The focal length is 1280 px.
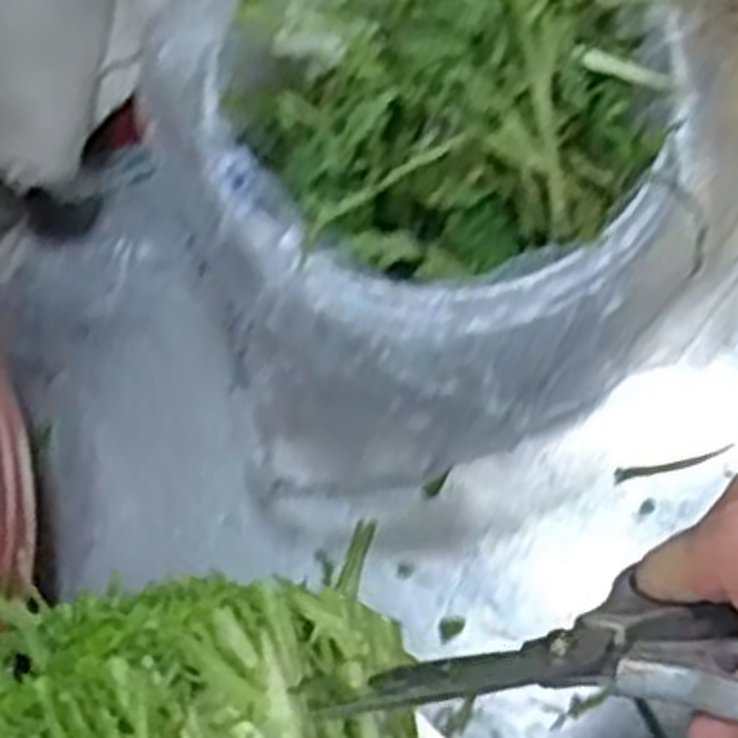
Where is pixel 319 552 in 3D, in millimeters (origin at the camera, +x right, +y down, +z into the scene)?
(-25, 95, 665)

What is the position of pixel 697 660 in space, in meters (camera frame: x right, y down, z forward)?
(0.097, 0.086, 0.366)

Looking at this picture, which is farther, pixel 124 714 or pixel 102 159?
pixel 102 159

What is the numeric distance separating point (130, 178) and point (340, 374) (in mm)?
239

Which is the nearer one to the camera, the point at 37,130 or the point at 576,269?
the point at 576,269

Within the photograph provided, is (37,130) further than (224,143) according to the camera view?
Yes

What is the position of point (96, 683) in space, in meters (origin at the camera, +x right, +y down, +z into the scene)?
(-0.070, 0.082, 0.338)

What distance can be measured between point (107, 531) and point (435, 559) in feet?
0.574

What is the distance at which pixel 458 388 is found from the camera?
0.510m

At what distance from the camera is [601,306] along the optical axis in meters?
0.510

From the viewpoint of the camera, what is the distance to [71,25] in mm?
653

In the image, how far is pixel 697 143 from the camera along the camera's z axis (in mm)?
519

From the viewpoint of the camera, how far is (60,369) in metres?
0.732

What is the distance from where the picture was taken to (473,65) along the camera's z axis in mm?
518

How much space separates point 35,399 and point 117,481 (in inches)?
2.38

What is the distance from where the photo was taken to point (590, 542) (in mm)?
643

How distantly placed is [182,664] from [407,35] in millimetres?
275

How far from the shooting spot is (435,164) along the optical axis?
1.771ft

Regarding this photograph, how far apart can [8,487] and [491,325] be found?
0.256 m

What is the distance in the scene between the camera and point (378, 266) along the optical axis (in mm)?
521

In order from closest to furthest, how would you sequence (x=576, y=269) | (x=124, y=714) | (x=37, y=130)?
(x=124, y=714) < (x=576, y=269) < (x=37, y=130)

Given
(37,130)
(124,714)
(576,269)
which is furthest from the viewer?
(37,130)

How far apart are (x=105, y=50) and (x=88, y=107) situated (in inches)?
1.22
